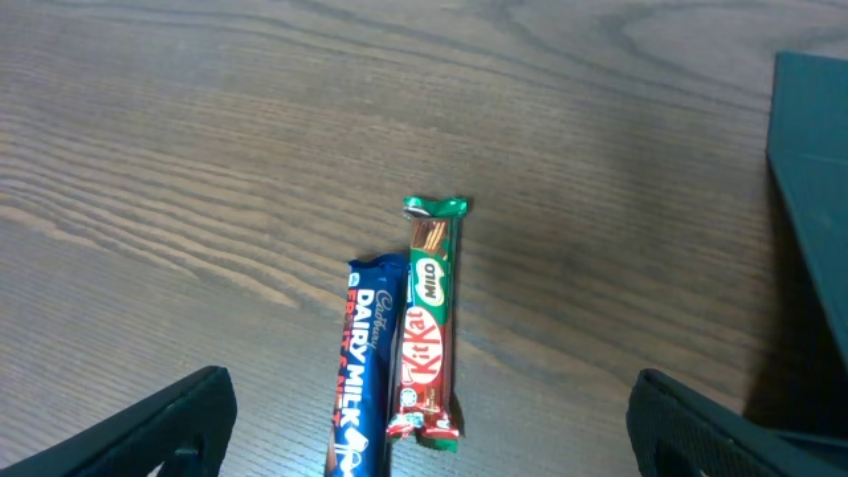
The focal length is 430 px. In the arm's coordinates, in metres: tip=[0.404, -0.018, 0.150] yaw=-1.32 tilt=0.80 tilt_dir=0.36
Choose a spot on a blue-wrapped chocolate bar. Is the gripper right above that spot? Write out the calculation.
Blue-wrapped chocolate bar: pixel (378, 276)
Going straight down, the gripper lands at: (452, 390)
Error right in the picture: about -0.042 m
Error up in the picture: about 0.061 m
Picture right, in the arm's axes = (cos(yaw), sin(yaw)) = (cos(-1.32), sin(-1.32)) = (0.248, -0.969)
Picture up, in the arm's axes = (-sin(yaw), cos(yaw)) = (0.969, 0.248)
Move = error right * picture right + error up * picture up = -0.042 * (0.248, -0.969) + 0.061 * (0.969, 0.248) = (0.049, 0.056) m
New position = tip + move = (0.404, -0.018) + (0.049, 0.056) = (0.453, 0.038) m
Length of the move = sqrt(0.049^2 + 0.056^2) = 0.074 m
Lined up (within 0.02 m)? 0.074 >= 0.02, so no
